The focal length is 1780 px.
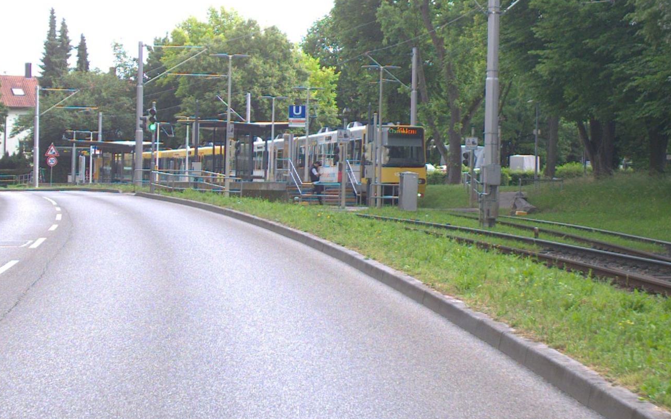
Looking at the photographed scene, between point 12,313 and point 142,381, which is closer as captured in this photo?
point 142,381

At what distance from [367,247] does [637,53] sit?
3239cm

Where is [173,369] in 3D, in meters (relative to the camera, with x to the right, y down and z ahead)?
(-1.11, 1.09, 12.17)

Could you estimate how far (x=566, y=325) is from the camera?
13.5 meters

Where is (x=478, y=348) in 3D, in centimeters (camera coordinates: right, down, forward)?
(107, 104, 1346)

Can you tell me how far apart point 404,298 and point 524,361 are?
17.4ft

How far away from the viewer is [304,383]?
11504 mm

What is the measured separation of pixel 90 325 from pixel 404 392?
4.91 m

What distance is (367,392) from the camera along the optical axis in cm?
1116

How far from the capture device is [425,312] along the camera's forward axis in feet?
53.9

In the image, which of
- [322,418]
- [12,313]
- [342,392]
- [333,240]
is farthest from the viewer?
[333,240]

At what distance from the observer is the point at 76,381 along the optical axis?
1155cm

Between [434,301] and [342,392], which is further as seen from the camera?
[434,301]

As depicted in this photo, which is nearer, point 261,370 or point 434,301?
point 261,370

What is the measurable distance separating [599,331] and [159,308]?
5377mm

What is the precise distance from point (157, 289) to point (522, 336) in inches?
271

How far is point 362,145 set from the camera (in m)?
62.7

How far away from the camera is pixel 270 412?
10.2m

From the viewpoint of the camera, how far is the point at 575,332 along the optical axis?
13.0 metres

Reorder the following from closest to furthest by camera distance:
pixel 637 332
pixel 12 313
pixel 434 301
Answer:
pixel 637 332, pixel 12 313, pixel 434 301

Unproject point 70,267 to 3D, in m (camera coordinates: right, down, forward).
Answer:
(-3.45, 0.76, 23.10)

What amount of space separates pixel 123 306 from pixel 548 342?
5.62 metres

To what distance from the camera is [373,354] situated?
1308 centimetres
